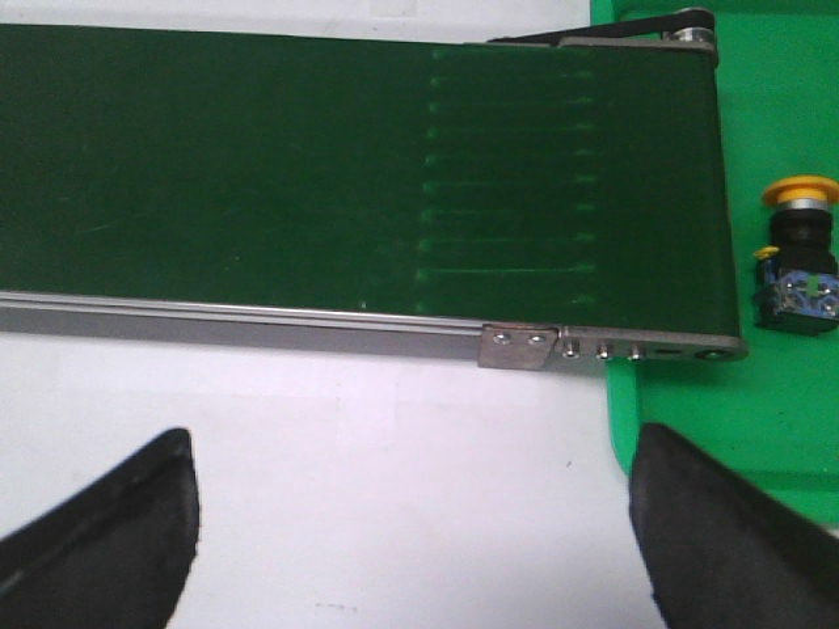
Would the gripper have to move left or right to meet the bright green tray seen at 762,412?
right

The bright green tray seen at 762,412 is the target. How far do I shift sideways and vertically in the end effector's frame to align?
right by 0.176m; down by 0.102m

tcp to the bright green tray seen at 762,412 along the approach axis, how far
approx. 0.199m

